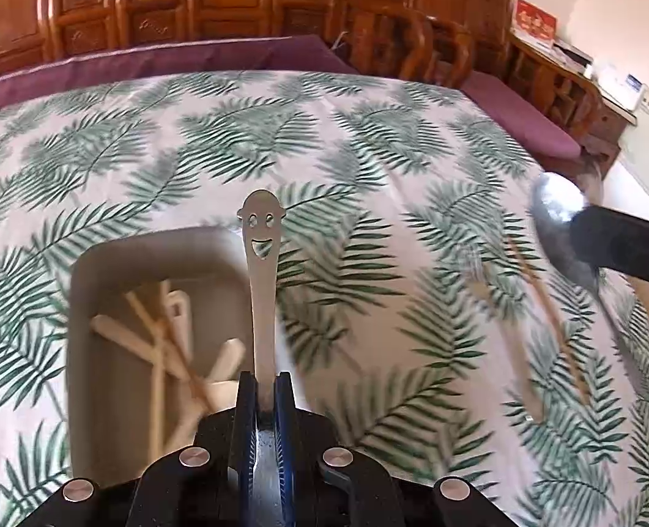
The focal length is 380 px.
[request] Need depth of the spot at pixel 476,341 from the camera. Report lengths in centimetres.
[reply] Maybe 30 cm.
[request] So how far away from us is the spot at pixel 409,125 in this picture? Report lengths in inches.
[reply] I'd estimate 21 in.
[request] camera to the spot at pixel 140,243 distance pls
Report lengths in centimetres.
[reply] Maybe 23 cm.
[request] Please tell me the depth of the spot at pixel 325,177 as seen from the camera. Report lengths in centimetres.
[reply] It's roughly 40 cm from the lens.
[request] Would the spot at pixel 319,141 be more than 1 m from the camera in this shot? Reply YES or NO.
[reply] NO.
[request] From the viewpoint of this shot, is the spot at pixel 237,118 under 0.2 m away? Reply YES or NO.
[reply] NO.
